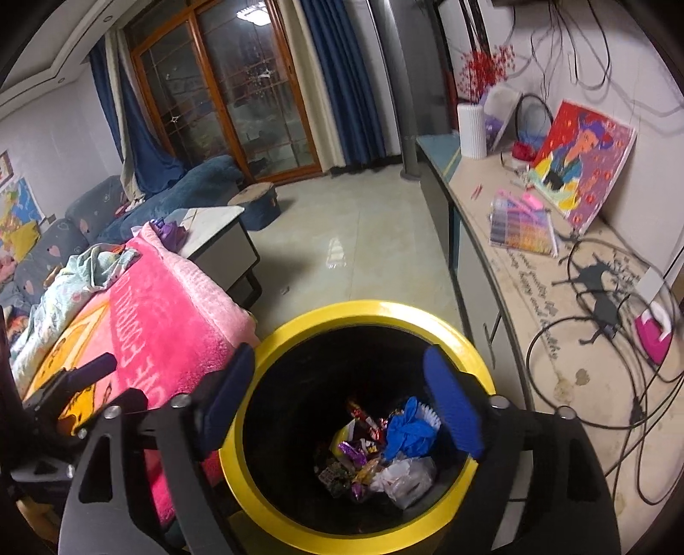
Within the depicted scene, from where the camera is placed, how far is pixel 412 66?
3.770 ft

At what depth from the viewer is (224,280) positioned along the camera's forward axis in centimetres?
96.2

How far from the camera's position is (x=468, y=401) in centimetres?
7.1

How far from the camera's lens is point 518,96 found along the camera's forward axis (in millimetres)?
606

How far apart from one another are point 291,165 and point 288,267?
1521 millimetres

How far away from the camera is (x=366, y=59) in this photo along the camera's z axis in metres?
1.423

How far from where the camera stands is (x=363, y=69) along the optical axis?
4.702 ft

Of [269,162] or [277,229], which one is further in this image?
[269,162]

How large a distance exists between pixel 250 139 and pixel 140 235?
194.2 centimetres

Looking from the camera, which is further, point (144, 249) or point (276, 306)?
point (276, 306)

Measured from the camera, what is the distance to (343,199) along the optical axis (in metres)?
1.750

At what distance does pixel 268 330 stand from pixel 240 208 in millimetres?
497

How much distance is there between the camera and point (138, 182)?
187.3cm

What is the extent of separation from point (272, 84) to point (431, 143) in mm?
1749

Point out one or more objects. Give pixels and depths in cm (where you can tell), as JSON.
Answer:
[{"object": "clear plastic bag", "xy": [404, 476]}, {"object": "long cabinet", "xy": [535, 265], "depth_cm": 37.2}, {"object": "pink plush blanket", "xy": [171, 316], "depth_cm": 30.2}, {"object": "crumpled blue glove", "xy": [408, 431], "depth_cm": 30.3}]

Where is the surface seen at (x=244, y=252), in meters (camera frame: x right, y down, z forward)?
(-0.391, -0.114, 1.030)

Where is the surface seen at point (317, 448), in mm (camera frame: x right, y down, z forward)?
(-33, 256, 341)

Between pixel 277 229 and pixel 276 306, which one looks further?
pixel 277 229
